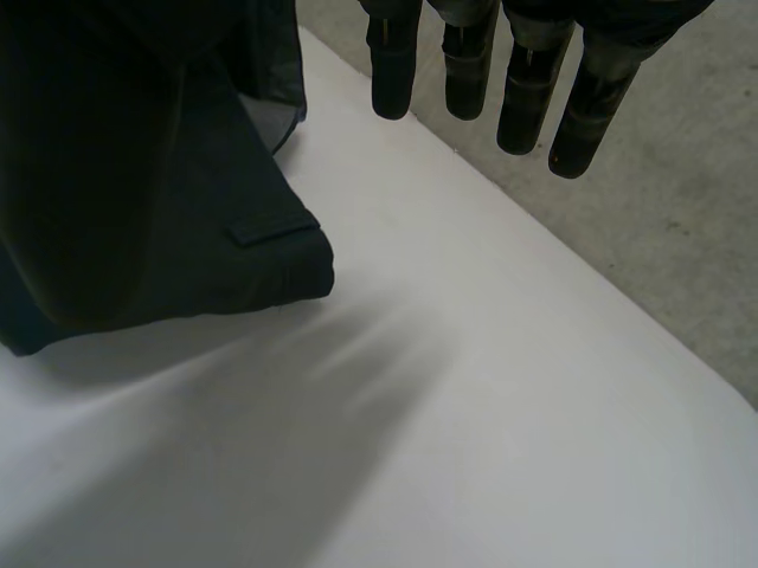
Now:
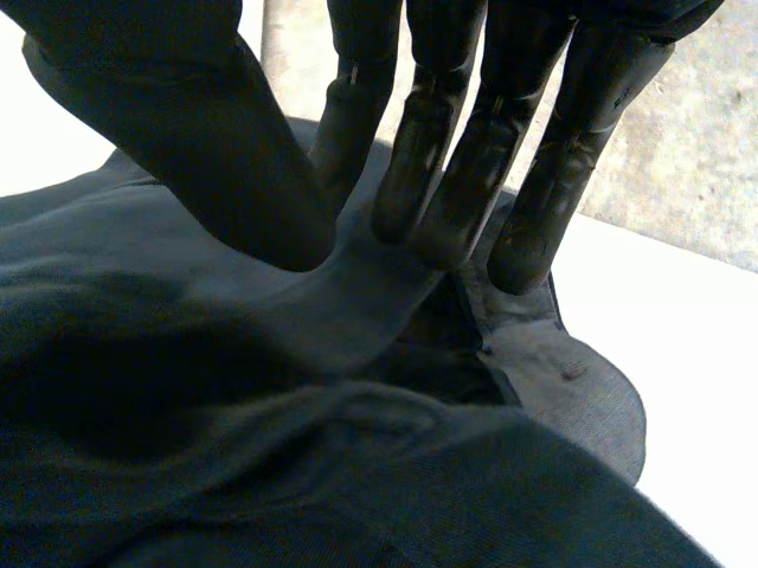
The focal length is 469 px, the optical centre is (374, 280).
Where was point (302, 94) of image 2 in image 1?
out of view
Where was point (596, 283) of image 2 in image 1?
[369, 135]
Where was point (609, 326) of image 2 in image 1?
[355, 151]
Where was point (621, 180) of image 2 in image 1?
[432, 88]
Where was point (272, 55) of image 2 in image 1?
out of view
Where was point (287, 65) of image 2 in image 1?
out of view
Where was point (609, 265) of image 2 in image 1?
[390, 134]
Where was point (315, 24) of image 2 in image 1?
out of view
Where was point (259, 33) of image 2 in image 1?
out of view
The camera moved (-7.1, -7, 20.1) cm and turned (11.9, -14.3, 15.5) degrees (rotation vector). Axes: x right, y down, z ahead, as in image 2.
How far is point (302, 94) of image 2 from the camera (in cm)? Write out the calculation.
Match in image 1: out of view, so can't triangulate
Depth: about 76.6 cm
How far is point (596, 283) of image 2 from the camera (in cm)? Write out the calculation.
Match in image 1: (369, 135)
Lens distortion: small
Corrected for the turn = (369, 135) rotated by (-11.9, 14.3, -15.5) degrees = (460, 225)
Parallax in x = 460 - 596 = -136 px
Pixels from centre = 460 - 374 = 86 px
Depth = (focal length * move right - pixels from centre * move ahead) / parallax = (469 * (-7.1) - 86 * 20.1) / (-136) = (-3329.9 - 1728.6) / (-136) = -5058.5 / (-136) = 37.2 cm
